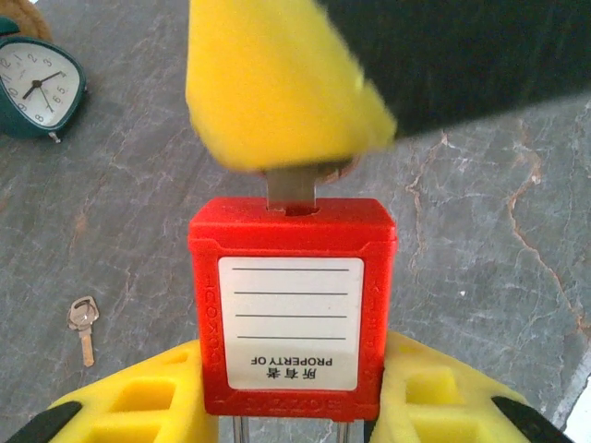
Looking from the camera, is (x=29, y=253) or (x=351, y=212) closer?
(x=351, y=212)

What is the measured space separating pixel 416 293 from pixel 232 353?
0.607 feet

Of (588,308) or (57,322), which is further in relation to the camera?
(57,322)

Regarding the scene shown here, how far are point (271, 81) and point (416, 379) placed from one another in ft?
0.198

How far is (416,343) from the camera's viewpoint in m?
0.084

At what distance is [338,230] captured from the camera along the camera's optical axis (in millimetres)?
67

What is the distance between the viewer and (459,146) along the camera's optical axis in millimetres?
268

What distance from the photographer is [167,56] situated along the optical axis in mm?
382

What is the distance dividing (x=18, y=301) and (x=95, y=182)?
117 millimetres

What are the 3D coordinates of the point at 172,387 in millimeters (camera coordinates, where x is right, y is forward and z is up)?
(-24, 72, -33)

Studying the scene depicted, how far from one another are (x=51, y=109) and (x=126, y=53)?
108mm

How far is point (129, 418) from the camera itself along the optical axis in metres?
0.060

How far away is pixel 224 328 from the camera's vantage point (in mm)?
73

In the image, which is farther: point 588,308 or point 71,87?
point 71,87

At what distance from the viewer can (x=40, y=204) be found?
1.099ft

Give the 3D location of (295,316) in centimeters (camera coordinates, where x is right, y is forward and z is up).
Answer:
(0.1, 7.2, -1.8)

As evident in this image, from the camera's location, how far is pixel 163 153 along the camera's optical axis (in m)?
0.327

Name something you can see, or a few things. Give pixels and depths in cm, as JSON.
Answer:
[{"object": "key", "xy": [292, 189], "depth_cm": 7.3}, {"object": "teal clock", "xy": [36, 92], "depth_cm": 33.5}, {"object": "red padlock", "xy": [292, 309], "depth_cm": 7.1}]
